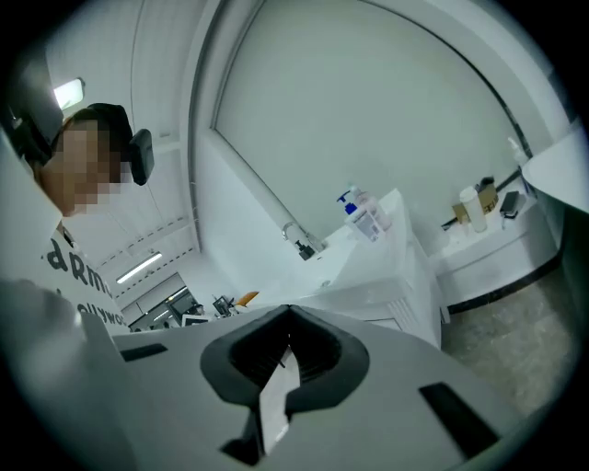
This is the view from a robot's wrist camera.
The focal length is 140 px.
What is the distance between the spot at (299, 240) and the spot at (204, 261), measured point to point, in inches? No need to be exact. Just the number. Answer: 167
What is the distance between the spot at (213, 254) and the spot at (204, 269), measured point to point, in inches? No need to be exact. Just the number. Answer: 38
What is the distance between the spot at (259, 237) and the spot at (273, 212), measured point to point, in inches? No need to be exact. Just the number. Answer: 14
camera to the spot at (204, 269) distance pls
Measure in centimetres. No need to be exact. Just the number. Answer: 389
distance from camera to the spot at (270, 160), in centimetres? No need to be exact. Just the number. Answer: 102
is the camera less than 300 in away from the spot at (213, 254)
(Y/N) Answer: Y
